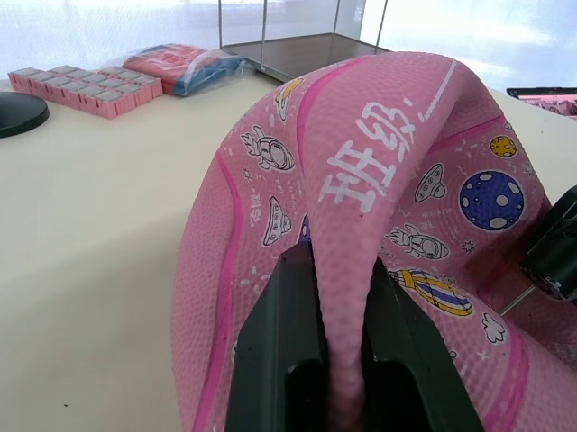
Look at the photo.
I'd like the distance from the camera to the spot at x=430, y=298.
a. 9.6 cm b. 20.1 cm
a

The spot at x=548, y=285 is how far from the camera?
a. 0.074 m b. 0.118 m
b

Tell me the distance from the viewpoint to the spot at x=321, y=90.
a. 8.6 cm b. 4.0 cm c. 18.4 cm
a

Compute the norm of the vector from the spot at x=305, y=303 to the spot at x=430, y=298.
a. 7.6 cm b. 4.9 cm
b

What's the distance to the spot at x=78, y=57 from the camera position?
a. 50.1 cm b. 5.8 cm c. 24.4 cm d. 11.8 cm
a

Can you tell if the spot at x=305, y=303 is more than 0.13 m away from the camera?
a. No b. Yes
a

